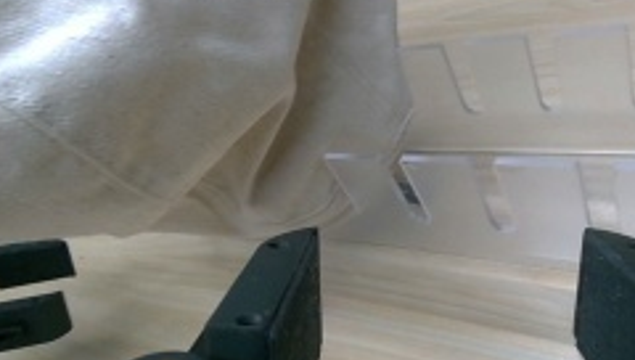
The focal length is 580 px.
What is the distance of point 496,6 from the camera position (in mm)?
364

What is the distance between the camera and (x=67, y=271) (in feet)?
1.118

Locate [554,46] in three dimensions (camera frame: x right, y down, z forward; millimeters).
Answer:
(91, -52, 216)

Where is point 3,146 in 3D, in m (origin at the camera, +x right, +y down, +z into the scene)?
(-0.068, -0.007, 0.139)

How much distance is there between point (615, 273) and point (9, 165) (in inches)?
5.08

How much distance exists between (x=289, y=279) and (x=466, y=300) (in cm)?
16.8

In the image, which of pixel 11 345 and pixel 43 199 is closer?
pixel 43 199

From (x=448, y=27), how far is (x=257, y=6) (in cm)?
22.6

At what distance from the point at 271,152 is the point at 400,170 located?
57 mm

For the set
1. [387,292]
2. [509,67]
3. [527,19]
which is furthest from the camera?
[527,19]

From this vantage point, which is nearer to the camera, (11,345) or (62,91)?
(62,91)

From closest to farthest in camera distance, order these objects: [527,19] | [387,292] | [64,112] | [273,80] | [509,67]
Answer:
1. [64,112]
2. [273,80]
3. [509,67]
4. [387,292]
5. [527,19]

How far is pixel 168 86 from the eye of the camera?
0.160 m

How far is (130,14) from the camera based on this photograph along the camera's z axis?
15.6 cm

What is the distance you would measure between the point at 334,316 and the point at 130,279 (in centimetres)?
17.4

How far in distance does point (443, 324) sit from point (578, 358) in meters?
0.059

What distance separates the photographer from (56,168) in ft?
0.480

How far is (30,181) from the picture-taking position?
0.144 metres

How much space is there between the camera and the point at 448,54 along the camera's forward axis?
0.249 metres

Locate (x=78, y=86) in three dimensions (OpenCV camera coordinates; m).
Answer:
(-0.055, -0.021, 0.146)

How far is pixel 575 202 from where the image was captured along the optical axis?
18.0 centimetres

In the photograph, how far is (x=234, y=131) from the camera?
182mm
